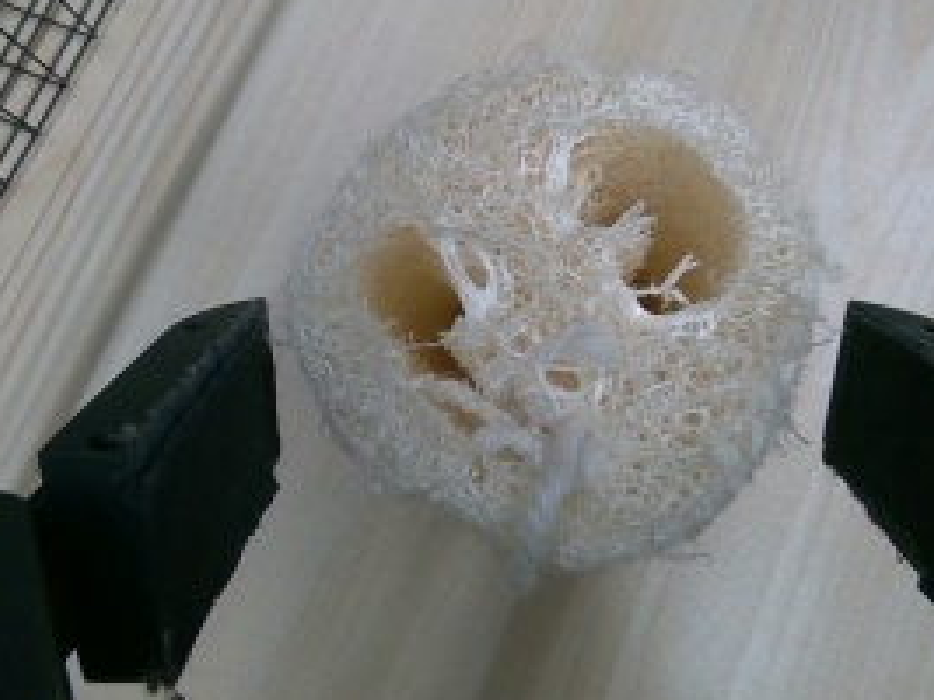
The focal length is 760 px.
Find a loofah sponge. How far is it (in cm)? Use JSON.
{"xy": [557, 313], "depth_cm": 8.7}
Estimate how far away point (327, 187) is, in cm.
17.1
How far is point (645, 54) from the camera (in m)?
0.18
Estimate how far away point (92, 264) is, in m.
0.17
